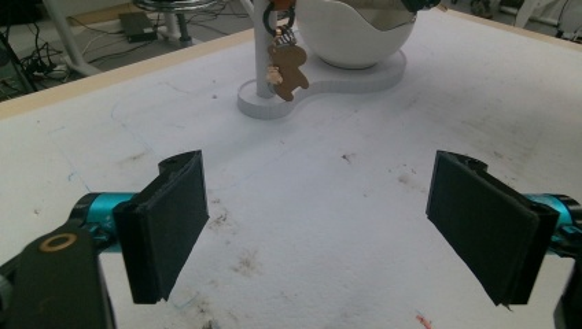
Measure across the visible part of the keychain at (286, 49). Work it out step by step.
Actual size ≈ 3.1 cm
Endpoints: (268, 51), (303, 49)
Size in pixels = √((303 - 268)² + (51 - 49)²) = 35 px
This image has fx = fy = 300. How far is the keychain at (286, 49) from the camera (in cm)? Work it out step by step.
Distance from the camera = focal length · actual size / size in pixels = 300 · 3.1 / 35 = 26.6 cm
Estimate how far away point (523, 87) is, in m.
0.377
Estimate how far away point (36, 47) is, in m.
1.637
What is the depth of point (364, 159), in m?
0.260
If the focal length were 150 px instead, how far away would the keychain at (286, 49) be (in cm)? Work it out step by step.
Distance from the camera = focal length · actual size / size in pixels = 150 · 3.1 / 35 = 13.3 cm
